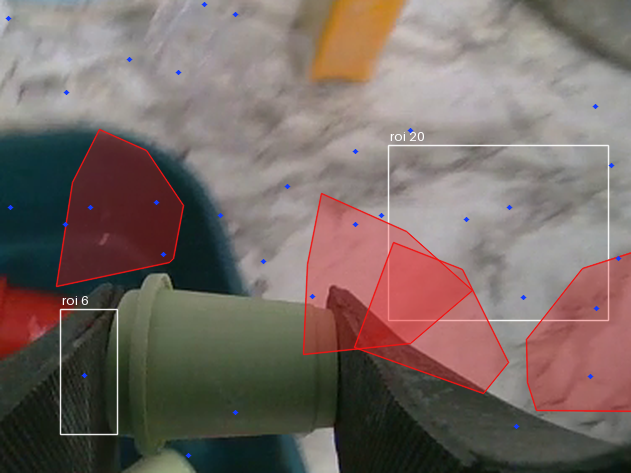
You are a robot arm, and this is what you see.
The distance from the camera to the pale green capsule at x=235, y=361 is 12.5 centimeters.
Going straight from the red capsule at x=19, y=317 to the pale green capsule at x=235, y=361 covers 14.5 centimeters.
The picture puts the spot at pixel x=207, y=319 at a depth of 12.9 centimeters.
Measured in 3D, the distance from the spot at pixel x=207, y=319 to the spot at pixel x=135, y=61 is 27.3 centimeters.
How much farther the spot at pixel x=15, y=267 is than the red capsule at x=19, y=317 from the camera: 3.9 centimeters.
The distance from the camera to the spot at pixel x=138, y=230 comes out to 28.7 centimeters.
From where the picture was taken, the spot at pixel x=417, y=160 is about 38.2 centimeters away.
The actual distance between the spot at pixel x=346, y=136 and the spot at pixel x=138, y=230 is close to 14.2 centimeters.
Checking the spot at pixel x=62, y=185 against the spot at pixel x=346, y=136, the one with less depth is the spot at pixel x=62, y=185.
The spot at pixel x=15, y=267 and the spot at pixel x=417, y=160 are 22.3 centimeters apart.
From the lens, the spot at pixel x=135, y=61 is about 36.3 centimeters away.
